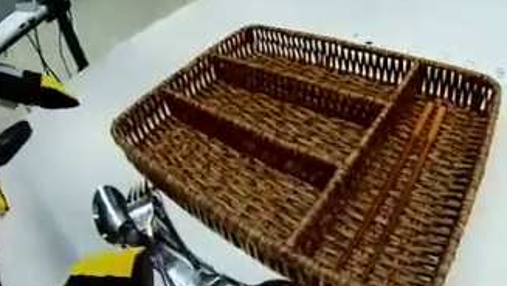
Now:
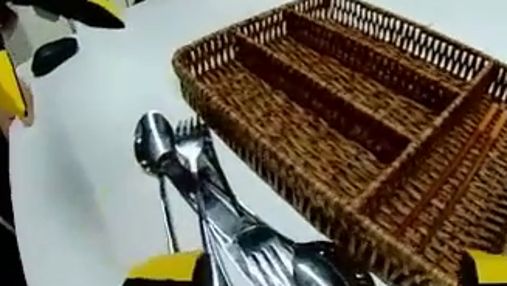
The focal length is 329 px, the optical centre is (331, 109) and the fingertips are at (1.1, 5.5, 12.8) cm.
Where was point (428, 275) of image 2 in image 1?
out of view
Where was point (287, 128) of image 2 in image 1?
[227, 175]
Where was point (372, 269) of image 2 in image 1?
out of view
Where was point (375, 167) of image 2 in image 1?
[314, 196]
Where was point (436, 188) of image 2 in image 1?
[378, 205]
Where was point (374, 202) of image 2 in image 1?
[314, 234]
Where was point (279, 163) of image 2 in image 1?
[217, 217]
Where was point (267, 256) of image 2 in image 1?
out of view
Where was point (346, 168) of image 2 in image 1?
[286, 204]
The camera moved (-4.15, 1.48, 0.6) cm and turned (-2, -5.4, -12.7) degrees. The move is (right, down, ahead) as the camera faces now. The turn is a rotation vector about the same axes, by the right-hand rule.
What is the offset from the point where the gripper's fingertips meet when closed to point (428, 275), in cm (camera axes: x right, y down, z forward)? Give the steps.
Match in image 1: out of view, so can't triangulate
Estimated depth ≈ 16.3 cm
Right of the camera ≈ 5.5 cm
Down from the camera ≈ 9.4 cm
Offset = (right, down, depth) − fingertips = (5.5, 9.4, 16.3) − (1.1, 5.5, 12.8) = (4.4, 3.9, 3.5) cm
Between the fingers? no
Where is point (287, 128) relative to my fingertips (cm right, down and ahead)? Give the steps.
Match in image 1: (227, 175)
Lens distortion: too large to triangulate
Estimated depth ≈ 31.1 cm
Right of the camera = (x − centre x) × depth / focal length = (287 − 331) × 31.1 / 329 = -4.2 cm
Down from the camera = (y − centre y) × depth / focal length = (128 − 109) × 31.1 / 329 = 1.8 cm
Offset = (right, down, depth) − fingertips = (-4.2, 1.8, 31.1) − (1.1, 5.5, 12.8) = (-5.3, -3.7, 18.3) cm
Between the fingers? no
